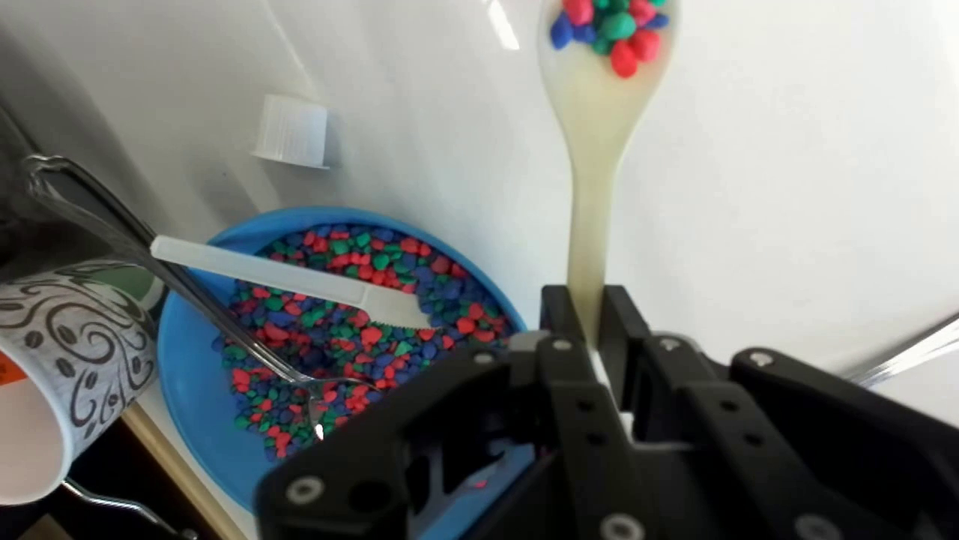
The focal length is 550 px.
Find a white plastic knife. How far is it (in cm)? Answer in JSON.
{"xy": [391, 306], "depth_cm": 24.7}
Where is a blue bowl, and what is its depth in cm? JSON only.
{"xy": [225, 447], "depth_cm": 27.2}
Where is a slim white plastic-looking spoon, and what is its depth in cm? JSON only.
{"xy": [601, 102], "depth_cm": 13.9}
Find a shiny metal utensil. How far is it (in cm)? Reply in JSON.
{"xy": [78, 193], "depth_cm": 20.9}
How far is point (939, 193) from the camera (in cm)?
23.4
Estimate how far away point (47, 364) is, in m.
0.202
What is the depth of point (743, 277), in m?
0.259
